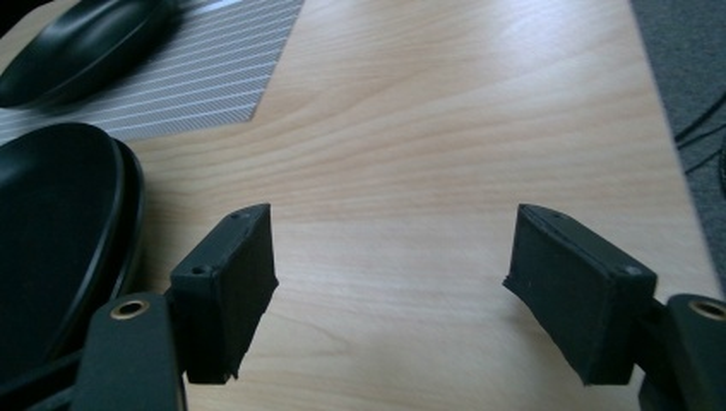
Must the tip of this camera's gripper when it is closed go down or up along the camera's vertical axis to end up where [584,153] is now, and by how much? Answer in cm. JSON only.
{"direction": "up", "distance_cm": 2.5}

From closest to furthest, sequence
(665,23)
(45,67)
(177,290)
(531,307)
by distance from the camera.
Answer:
1. (177,290)
2. (531,307)
3. (45,67)
4. (665,23)

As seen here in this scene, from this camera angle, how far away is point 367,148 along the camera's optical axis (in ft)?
0.567

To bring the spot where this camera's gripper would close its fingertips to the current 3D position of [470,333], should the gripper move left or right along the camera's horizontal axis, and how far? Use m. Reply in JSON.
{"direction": "right", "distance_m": 0.025}

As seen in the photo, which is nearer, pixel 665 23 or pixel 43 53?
pixel 43 53

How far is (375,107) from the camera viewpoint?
0.609ft

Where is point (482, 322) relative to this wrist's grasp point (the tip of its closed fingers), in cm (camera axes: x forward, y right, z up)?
(0.3, 2.8, -3.0)

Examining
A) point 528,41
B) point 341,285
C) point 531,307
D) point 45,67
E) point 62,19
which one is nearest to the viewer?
point 531,307

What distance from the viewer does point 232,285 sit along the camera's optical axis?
0.239ft

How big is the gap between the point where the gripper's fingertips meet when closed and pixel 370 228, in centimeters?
3.7

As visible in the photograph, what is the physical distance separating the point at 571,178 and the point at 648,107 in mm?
40

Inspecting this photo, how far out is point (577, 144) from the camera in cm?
13.5

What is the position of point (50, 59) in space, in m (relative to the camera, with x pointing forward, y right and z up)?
(0.388, -0.327, 0.153)

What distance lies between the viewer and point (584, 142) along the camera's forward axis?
135 mm

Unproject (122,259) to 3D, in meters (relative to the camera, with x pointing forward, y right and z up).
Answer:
(0.147, -0.095, -0.022)

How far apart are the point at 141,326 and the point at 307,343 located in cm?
8.0

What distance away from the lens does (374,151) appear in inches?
6.70

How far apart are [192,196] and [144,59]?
8.17 inches

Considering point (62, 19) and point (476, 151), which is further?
point (62, 19)

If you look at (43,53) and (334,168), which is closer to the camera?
(334,168)

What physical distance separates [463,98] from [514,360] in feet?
0.365

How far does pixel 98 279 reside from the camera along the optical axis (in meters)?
0.135

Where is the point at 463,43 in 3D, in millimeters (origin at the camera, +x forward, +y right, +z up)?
(187, 51, 82)

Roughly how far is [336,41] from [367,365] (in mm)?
189

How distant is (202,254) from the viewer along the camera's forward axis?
2.93 inches

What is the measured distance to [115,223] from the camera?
5.79 inches

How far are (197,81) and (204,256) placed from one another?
23.7 cm
